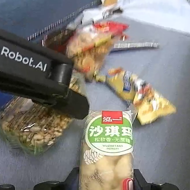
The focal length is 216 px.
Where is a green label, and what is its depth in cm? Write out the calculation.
Pixel: (110, 140)
Endpoints: (84, 136), (132, 133)
Size in the image = sqrt((132 - 84)^2 + (136 - 133)^2) = 48 px
Actual size: about 3.3 cm
Distance = focal length * actual size / size in the image = 216 * 3.3 / 48 = 14.8 cm
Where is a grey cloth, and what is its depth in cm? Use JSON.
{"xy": [180, 108], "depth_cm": 25.5}
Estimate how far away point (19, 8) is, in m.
0.26
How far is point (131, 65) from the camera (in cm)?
31.3
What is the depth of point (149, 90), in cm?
21.6
